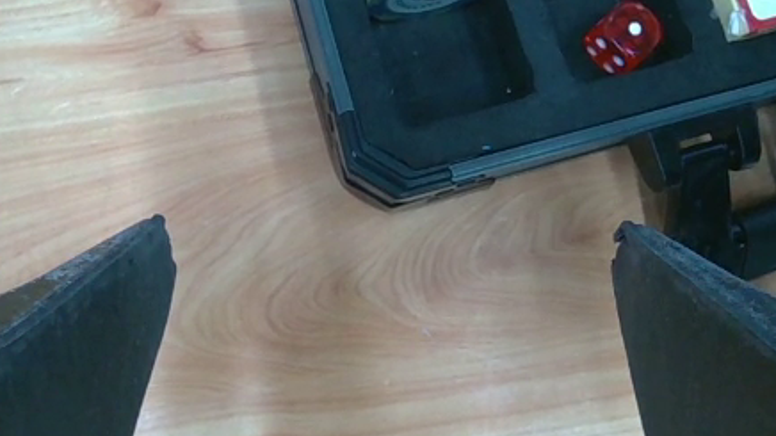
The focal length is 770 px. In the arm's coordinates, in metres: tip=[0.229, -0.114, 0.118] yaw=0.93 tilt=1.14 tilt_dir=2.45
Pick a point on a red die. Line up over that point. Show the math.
Red die: at (623, 40)
Going straight down, the gripper lands at: (350, 283)
Offset right in the picture ≈ 0.077 m
Offset up in the picture ≈ 0.070 m
Picture right, in the arm's axes = (cos(yaw), sin(yaw)) = (cos(0.93), sin(0.93)) = (0.598, 0.802)
Picture up, in the arm's axes = (-sin(yaw), cos(yaw)) = (-0.802, 0.598)
Move = offset right * picture right + offset up * picture up = 0.077 * (0.598, 0.802) + 0.070 * (-0.802, 0.598) = (-0.010, 0.104) m
Target = tip + move = (0.229, -0.114) + (-0.010, 0.104) = (0.219, -0.010) m
Distance to move = sqrt((-0.010)^2 + 0.104^2) = 0.104 m
Lined up before moving (within 0.02 m)? 0.104 >= 0.02, so no
